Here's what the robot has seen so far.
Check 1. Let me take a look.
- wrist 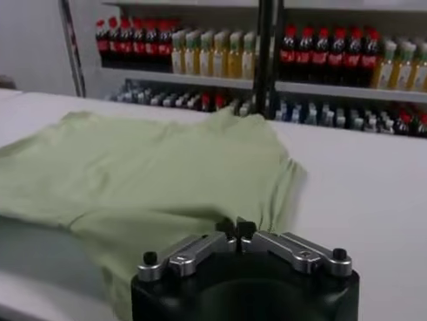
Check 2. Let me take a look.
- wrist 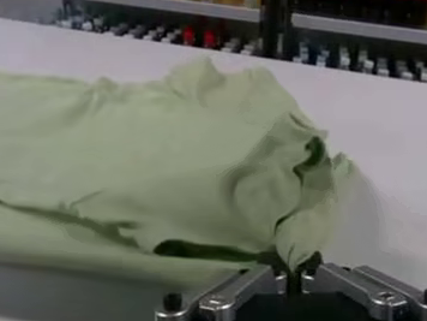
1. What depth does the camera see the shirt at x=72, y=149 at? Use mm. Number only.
396
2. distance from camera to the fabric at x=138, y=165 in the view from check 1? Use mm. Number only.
534
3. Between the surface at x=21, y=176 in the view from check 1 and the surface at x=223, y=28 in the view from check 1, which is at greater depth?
surface at x=223, y=28 in the view from check 1
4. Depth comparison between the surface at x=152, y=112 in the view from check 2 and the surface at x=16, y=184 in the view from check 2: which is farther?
surface at x=152, y=112 in the view from check 2
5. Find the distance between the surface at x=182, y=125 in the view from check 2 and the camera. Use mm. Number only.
432
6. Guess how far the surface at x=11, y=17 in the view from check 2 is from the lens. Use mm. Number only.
1575
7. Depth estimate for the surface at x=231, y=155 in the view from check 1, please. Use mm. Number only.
570
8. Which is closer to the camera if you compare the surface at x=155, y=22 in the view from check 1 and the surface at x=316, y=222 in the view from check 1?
surface at x=316, y=222 in the view from check 1
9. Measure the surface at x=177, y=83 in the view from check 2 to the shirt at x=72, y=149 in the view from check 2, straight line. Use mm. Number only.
169
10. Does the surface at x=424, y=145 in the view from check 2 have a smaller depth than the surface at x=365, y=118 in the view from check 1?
yes
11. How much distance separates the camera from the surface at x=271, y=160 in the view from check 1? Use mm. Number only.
544
